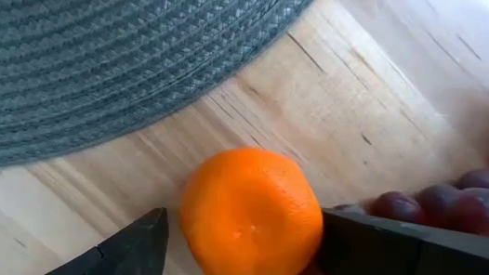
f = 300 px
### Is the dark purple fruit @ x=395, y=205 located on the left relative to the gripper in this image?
No

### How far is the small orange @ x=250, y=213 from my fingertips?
Looks like 0.028 meters.

